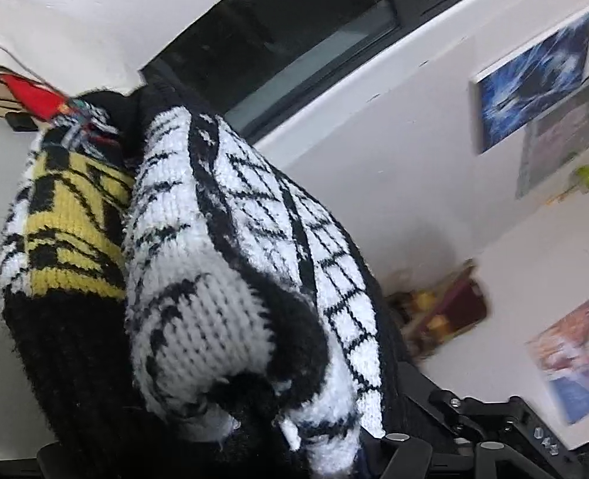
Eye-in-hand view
distance camera the spot at (436, 473)
I need it in m. -> 0.08
Check: the spot at (472, 216) nearer than 3 m to camera? Return a boolean. -> true
Check which of the spot at (385, 167) and the spot at (471, 304) is farther from the camera. -> spot at (471, 304)
Would you say the spot at (488, 286) or the spot at (17, 433) is farther from the camera? -> spot at (488, 286)
Camera distance of the spot at (524, 81)? I need it in m. -> 1.37
